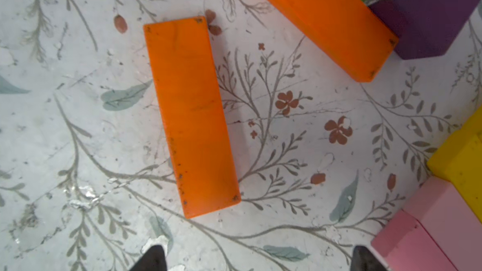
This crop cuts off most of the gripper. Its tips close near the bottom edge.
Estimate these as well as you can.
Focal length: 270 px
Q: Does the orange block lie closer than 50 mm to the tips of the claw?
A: no
